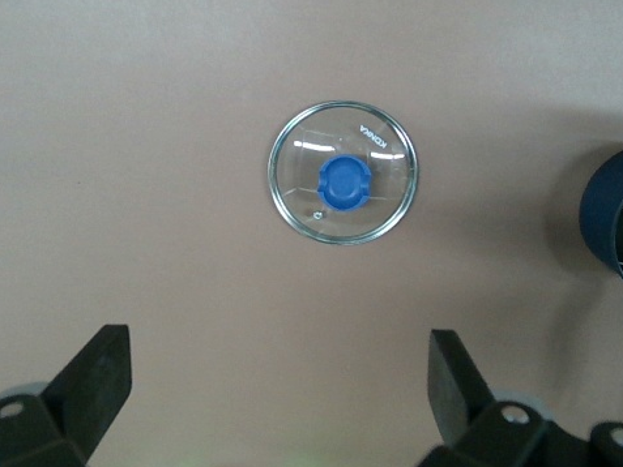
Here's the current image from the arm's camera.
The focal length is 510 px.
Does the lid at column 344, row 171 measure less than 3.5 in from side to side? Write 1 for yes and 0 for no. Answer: 0
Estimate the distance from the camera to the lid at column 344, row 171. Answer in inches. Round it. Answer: 21
